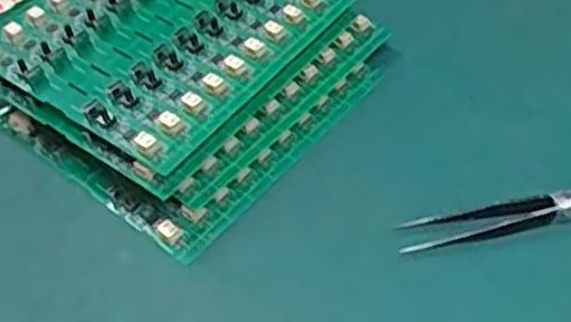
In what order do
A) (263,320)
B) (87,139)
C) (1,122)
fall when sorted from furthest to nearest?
1. (1,122)
2. (87,139)
3. (263,320)

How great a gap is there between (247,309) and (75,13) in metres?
0.174

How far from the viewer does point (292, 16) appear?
39.0 cm

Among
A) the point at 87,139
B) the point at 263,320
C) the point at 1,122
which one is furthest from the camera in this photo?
the point at 1,122

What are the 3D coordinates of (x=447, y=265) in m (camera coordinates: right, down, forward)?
(0.066, 0.042, 0.334)

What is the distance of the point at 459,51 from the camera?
0.413 meters

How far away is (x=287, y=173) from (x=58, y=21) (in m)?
0.139

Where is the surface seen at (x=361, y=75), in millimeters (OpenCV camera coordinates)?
(38, -43, 405)

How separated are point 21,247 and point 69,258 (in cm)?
2.5

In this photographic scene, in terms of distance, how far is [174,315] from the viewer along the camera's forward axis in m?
0.327

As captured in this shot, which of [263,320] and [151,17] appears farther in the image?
[151,17]

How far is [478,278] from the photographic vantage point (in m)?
0.328

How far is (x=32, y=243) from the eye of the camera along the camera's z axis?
361mm

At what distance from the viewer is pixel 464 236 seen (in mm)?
339

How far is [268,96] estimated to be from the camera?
1.238 ft

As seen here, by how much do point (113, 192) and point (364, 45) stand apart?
0.144m

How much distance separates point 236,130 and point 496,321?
13.7 centimetres

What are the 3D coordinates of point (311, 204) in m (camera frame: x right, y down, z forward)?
(0.011, 0.019, 0.357)

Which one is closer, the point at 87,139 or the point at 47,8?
the point at 87,139

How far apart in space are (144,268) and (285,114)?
0.096m

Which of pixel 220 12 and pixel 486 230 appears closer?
pixel 486 230

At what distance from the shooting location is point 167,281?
34.0 cm

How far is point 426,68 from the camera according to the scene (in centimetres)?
40.6
